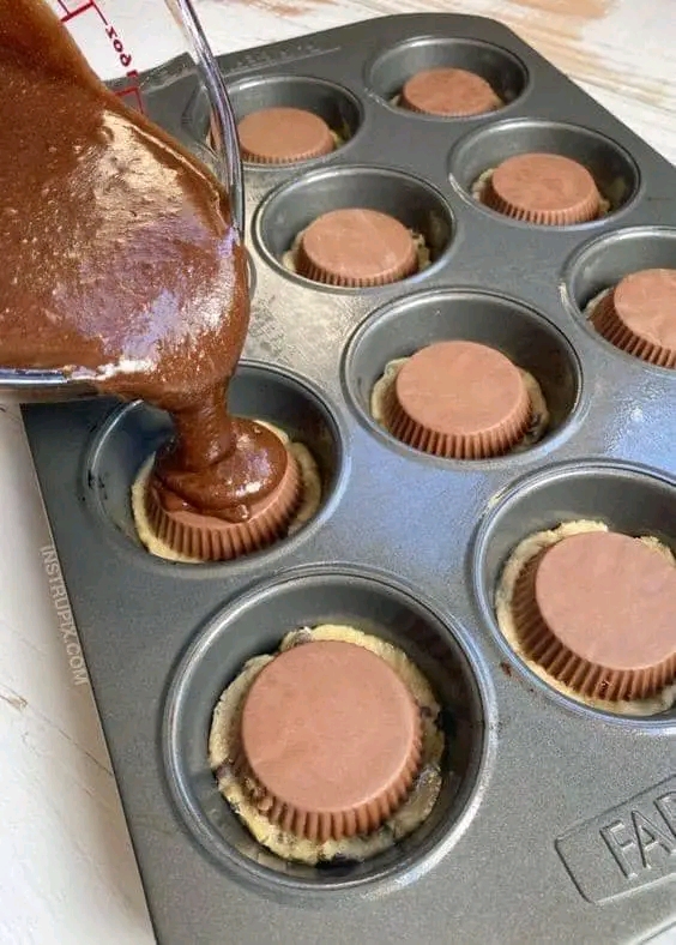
The range from the camera to the muffin cup cavity at pixel x=265, y=638 is 33.6 cm.
Measured across, the muffin cup cavity at pixel x=265, y=638 comes to 7.1 cm.
In reality, the raw cookie dough at pixel x=345, y=844 is 5.0 cm wide.
Measured in 3D, the distance from the raw cookie dough at pixel x=345, y=844 to the muffin cup cavity at pixel x=265, y=638 is 5.4 cm.
